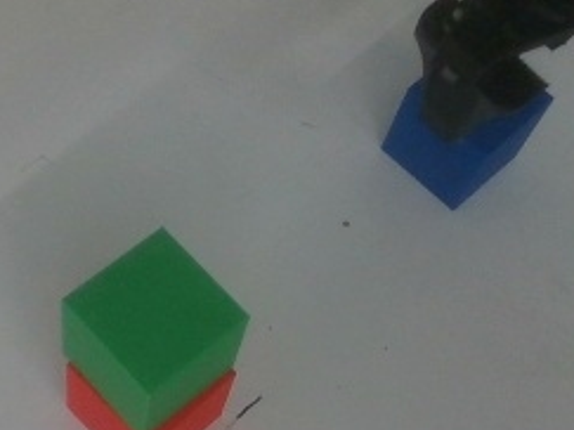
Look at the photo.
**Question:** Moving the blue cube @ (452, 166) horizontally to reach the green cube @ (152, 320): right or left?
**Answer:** Left.

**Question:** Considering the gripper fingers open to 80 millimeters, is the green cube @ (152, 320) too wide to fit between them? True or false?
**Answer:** False.

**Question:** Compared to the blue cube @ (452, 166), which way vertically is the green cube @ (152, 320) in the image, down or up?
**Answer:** Down.

